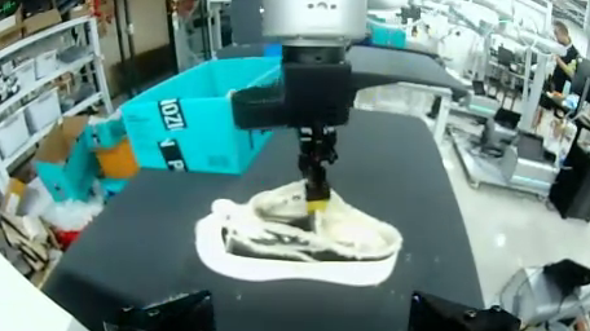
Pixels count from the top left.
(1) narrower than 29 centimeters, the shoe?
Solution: Yes.
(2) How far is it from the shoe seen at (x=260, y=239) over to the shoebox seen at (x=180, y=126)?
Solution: 31.1 centimeters
